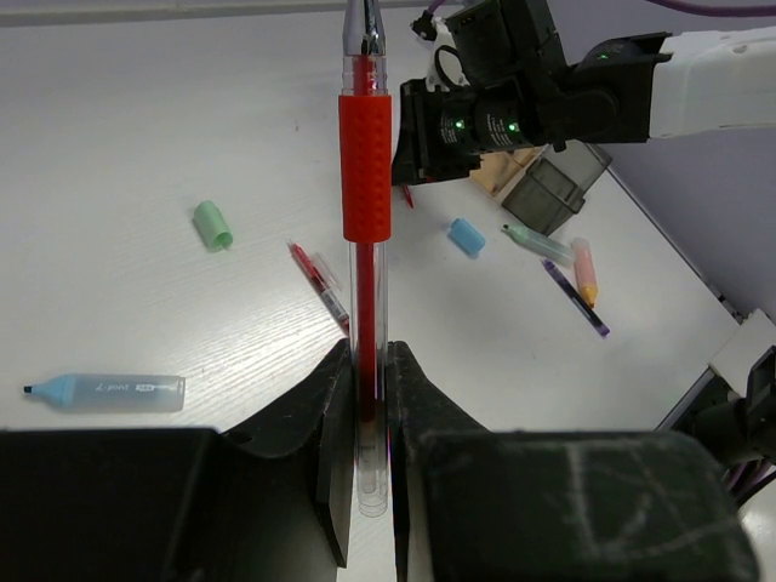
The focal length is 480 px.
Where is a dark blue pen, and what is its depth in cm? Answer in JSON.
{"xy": [559, 278], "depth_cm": 57.9}
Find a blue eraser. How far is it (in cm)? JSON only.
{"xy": [464, 235], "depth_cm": 53.9}
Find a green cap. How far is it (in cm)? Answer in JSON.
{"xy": [209, 221], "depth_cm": 42.0}
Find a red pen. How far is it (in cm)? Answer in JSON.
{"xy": [308, 267], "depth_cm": 45.2}
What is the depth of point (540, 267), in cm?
58.0
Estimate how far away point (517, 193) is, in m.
0.58
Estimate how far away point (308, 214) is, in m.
0.49
